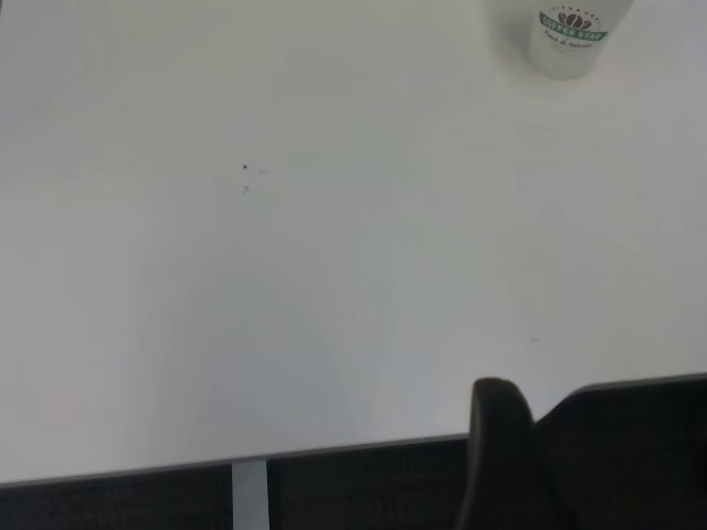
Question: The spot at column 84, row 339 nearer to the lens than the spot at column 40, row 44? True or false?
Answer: true

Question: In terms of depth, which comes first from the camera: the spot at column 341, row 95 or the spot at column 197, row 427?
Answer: spot at column 197, row 427

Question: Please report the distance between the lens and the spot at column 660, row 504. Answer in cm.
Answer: 132.3

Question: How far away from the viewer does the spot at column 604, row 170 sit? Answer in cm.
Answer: 57.0

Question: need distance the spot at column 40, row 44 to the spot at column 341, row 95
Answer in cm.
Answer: 27.9

